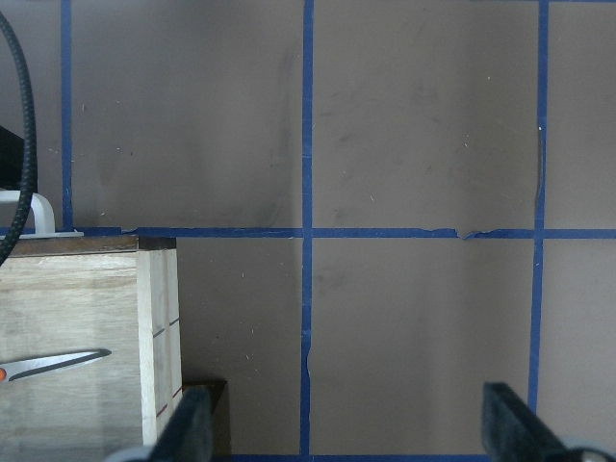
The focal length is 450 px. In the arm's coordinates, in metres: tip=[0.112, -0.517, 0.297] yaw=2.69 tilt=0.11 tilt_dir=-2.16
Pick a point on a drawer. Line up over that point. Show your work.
Drawer: at (78, 299)
Where the gripper would land: (320, 291)
Offset right in the picture ~ -0.188 m
Offset up in the picture ~ 0.012 m
Picture right, in the arm's axes = (cos(yaw), sin(yaw)) = (cos(2.69), sin(2.69)) = (-0.900, 0.436)
Picture up, in the arm's axes = (-sin(yaw), cos(yaw)) = (-0.436, -0.900)
Move = offset right * picture right + offset up * picture up = -0.188 * (-0.900, 0.436) + 0.012 * (-0.436, -0.900) = (0.164, -0.093) m
Target = tip + move = (0.112, -0.517) + (0.164, -0.093) = (0.276, -0.610) m
Length of the move = sqrt(0.164**2 + (-0.093)**2) = 0.189 m
Already lined up (within 0.02 m)? 0.189 >= 0.02, so no
